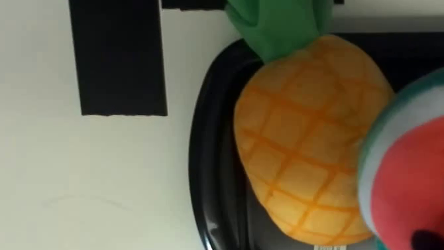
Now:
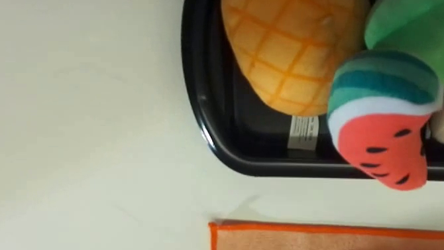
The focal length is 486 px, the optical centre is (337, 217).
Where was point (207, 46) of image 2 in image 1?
[217, 169]
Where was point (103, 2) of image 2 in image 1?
[102, 124]
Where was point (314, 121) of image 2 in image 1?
[341, 246]
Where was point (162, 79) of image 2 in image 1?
[165, 204]
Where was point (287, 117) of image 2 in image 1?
[310, 245]
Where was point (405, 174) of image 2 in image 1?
out of view
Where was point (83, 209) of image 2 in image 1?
out of view
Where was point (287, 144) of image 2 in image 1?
out of view
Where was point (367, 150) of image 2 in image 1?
out of view
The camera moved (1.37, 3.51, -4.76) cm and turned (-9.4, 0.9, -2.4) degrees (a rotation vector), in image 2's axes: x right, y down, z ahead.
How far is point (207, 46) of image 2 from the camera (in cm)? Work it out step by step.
Match in image 1: (217, 169)
Lens distortion: small
Without the rotation = (217, 169) rotated by (9.4, -0.9, 2.4) degrees = (209, 81)
Shift in y = 81 - 46 = 35 px
Pixels from centre = 81 - 217 = -136 px
Depth = (focal length * move down - pixels from centre * move ahead) / shift = (486 * 3.51 - (-136) * (-4.76)) / 35 = (1705.86 - 647.36) / 35 = 1058.5 / 35 = 30.2 cm
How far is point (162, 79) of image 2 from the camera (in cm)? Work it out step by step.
Match in image 1: (165, 204)
Lens distortion: small
Without the rotation = (165, 204) rotated by (9.4, -0.9, 2.4) degrees = (155, 115)
Shift in y = 115 - 79 = 36 px
Pixels from centre = 115 - 217 = -102 px
Depth = (focal length * move down - pixels from centre * move ahead) / shift = (486 * 3.51 - (-102) * (-4.76)) / 36 = (1705.86 - 485.52) / 36 = 1220.34 / 36 = 33.9 cm
